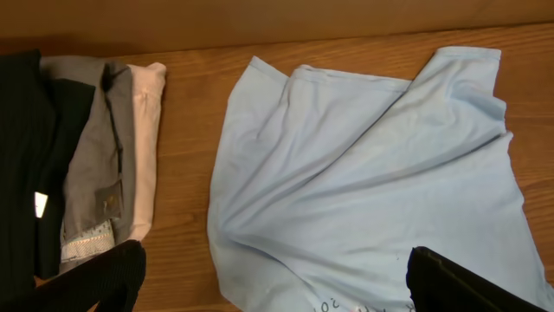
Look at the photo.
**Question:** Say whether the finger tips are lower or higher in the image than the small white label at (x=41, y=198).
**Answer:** Lower

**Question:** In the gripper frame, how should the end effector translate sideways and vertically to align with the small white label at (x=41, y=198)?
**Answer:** 23.8 cm left / 8.9 cm down

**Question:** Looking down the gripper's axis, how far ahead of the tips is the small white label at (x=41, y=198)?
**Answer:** About 16.2 cm

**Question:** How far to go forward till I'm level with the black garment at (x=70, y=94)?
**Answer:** About 22.4 cm

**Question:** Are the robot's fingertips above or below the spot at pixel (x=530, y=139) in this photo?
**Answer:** Below

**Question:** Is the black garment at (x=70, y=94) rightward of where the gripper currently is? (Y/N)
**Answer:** N

